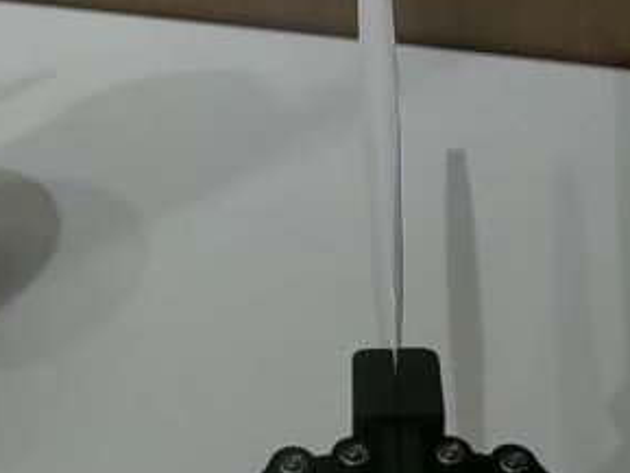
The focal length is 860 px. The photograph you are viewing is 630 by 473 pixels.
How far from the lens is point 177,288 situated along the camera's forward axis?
302 millimetres

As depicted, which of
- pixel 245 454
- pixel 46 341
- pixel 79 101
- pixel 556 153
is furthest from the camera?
pixel 79 101

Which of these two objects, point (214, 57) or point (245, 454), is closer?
point (245, 454)

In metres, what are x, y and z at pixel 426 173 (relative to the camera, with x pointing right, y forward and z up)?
(0.044, 0.339, 0.025)

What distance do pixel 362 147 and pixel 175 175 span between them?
77mm

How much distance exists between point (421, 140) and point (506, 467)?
22.7cm

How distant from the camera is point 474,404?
0.257 m

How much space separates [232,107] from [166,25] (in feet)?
0.290

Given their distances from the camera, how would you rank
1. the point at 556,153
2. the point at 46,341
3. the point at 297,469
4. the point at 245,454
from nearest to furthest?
the point at 297,469, the point at 245,454, the point at 46,341, the point at 556,153

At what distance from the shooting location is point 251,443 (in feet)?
0.832

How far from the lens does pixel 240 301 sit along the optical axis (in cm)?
29.6

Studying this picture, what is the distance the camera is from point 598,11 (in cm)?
36.4

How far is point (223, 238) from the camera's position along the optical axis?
1.049 ft

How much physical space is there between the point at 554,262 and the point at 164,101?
0.190 meters

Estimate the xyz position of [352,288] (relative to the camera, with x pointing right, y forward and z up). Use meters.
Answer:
(0.013, 0.296, -0.018)

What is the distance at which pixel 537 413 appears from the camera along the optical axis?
9.96 inches

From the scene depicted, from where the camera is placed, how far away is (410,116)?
367mm

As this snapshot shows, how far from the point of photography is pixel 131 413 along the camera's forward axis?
0.869ft

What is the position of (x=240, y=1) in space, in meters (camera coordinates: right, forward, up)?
(-0.037, 0.422, 0.117)

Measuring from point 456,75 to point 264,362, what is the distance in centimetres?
17.9

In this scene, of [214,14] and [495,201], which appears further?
[214,14]

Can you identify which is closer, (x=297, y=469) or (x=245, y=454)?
(x=297, y=469)

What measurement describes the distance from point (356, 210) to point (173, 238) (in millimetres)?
69
